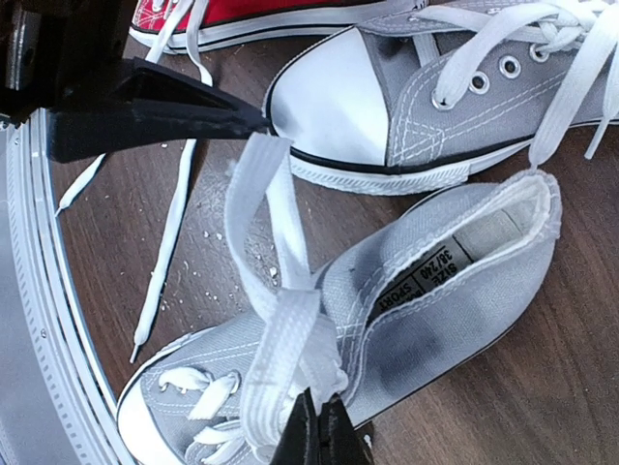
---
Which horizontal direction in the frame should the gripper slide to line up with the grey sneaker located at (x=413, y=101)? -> Right.
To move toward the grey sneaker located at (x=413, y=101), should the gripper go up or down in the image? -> Up.
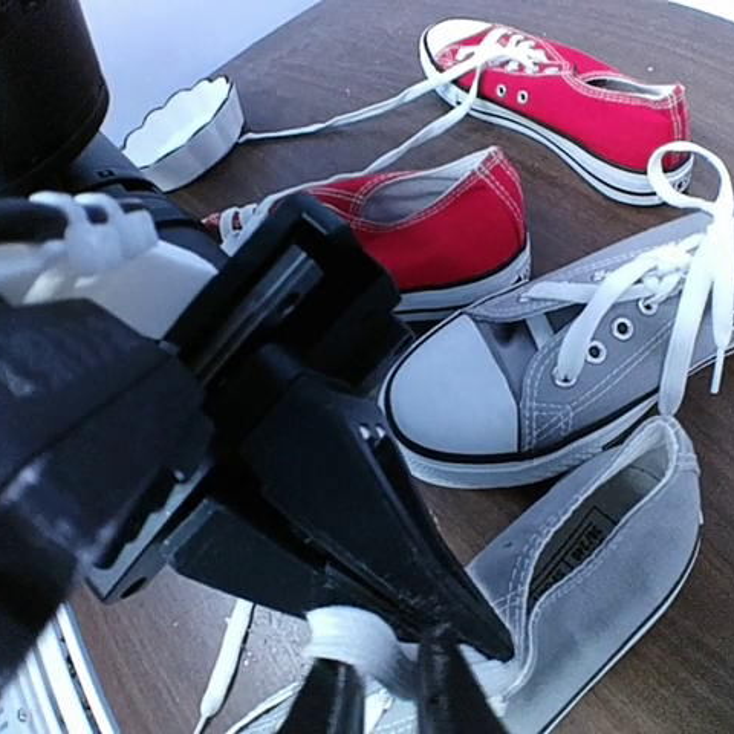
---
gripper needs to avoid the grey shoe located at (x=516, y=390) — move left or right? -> Left.
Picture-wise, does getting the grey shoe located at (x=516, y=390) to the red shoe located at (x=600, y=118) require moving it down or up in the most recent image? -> Up.
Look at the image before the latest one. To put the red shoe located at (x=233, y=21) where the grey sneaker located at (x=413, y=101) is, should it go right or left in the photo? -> Right.
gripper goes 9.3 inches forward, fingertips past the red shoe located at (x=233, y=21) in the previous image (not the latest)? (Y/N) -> Y.
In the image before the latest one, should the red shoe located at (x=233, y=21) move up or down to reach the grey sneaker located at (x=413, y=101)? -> Down.
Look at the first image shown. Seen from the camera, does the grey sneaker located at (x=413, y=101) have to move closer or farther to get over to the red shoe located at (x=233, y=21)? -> Farther.
